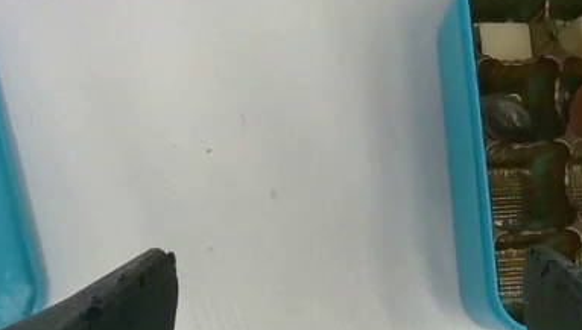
> Give the depth of the box at (455, 190) relative to the camera.
a) 823 millimeters
b) 341 millimeters
c) 530 millimeters
d) 1280 millimeters
b) 341 millimeters
> Give the depth of the spot at (272, 184) relative to the camera.
a) 163 millimeters
b) 355 millimeters
c) 75 millimeters
b) 355 millimeters
> Give the depth of the spot at (192, 224) relative to the camera.
a) 240 millimeters
b) 352 millimeters
b) 352 millimeters
> Give the depth of the spot at (169, 171) relative to the camera.
a) 358 millimeters
b) 1216 millimeters
c) 2242 millimeters
d) 660 millimeters
a) 358 millimeters
> Give the depth of the spot at (366, 152) relative to the camera.
a) 357 millimeters
b) 178 millimeters
a) 357 millimeters
> Give the depth of the spot at (521, 201) relative to the camera.
a) 335 millimeters
b) 698 millimeters
a) 335 millimeters
> What's the depth to the spot at (392, 257)?
a) 615 millimeters
b) 194 millimeters
c) 1095 millimeters
d) 345 millimeters
d) 345 millimeters
> Could you estimate how far the spot at (32, 44) is from the camera?
a) 190 millimeters
b) 49 millimeters
c) 96 millimeters
d) 374 millimeters
d) 374 millimeters
